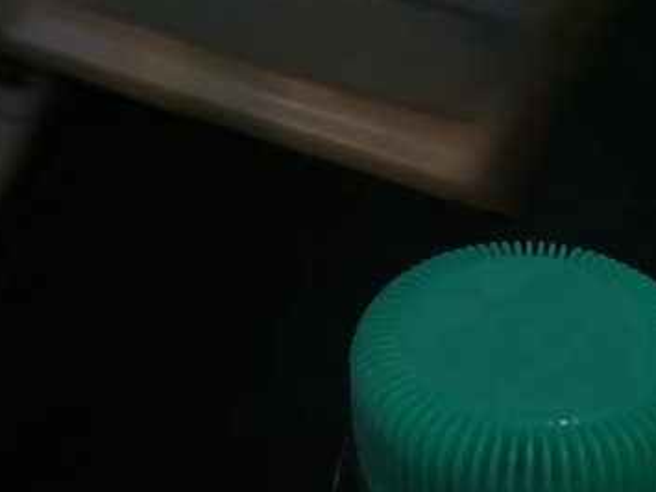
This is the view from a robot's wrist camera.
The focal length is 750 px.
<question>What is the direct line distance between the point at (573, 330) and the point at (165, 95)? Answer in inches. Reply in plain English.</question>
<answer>The point at (165, 95) lies at a distance from the point at (573, 330) of about 21 in.</answer>
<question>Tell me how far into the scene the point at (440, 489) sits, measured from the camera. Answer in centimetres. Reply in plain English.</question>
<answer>The camera sees the point at (440, 489) at a depth of 6 cm.</answer>
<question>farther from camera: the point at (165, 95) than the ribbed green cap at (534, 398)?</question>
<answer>Yes.</answer>
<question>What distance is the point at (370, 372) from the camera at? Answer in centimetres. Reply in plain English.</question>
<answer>From the viewpoint of this photo, the point at (370, 372) is 7 cm away.</answer>
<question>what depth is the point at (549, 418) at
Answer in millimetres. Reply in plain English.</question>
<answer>From where the picture was taken, the point at (549, 418) is about 59 mm away.</answer>
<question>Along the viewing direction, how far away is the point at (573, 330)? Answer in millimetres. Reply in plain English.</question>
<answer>The point at (573, 330) has a depth from the camera of 67 mm.</answer>
